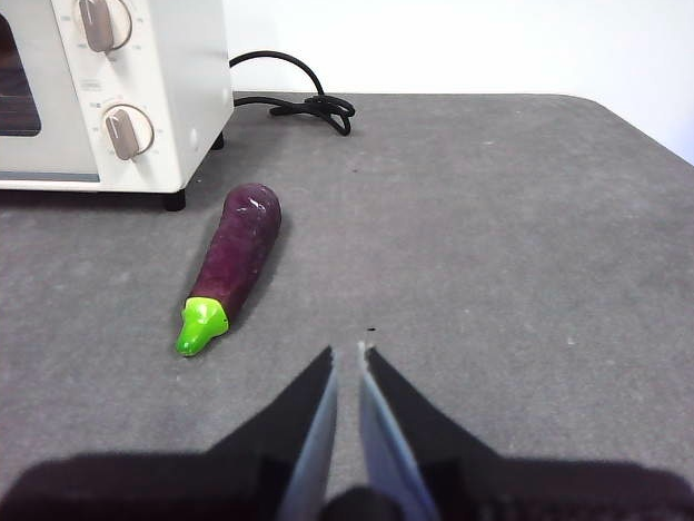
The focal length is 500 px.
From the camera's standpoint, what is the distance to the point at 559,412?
26.2 centimetres

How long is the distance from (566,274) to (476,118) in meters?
0.358

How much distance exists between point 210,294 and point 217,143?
0.970 ft

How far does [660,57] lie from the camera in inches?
28.59

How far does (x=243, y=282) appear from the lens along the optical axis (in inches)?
12.43

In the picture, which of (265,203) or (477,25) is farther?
(477,25)

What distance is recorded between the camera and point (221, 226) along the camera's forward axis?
34.4 cm

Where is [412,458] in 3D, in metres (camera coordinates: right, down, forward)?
(0.011, 0.032, 0.082)

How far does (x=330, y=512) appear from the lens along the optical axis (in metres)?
0.141

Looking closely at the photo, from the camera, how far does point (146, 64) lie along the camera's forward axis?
347mm

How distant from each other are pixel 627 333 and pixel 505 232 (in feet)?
0.432

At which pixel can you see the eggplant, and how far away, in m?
[233,266], 0.316 m

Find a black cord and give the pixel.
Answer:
[305,107]

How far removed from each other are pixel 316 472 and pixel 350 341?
0.200 metres

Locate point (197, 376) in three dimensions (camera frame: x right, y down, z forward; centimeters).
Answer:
(-8.2, 6.4, 27.7)

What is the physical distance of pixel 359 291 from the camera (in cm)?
34.5

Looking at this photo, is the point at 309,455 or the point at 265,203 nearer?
the point at 309,455

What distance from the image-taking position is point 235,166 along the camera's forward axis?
20.23 inches

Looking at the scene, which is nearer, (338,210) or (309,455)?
(309,455)
